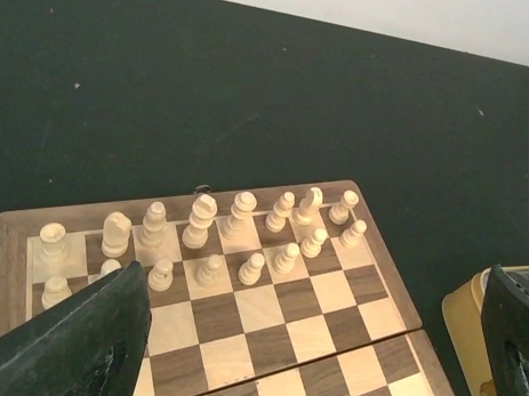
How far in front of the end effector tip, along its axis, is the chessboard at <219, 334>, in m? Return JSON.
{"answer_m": 0.137}
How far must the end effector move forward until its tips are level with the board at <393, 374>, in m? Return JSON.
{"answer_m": 0.144}
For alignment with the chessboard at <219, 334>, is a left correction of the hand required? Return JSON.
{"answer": true}
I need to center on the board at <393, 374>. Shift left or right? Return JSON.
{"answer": "right"}
